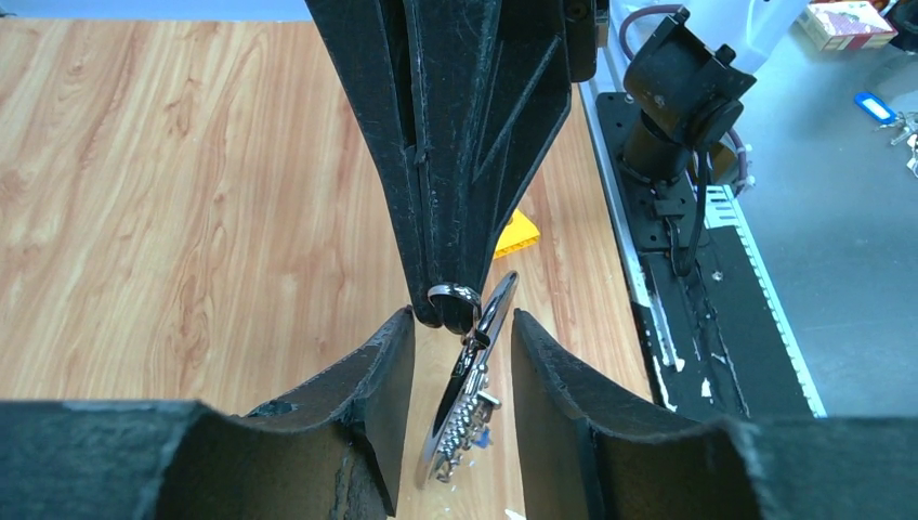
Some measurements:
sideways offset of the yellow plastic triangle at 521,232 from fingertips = right 1.9 in
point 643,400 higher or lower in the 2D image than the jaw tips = lower
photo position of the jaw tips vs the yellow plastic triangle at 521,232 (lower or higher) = lower
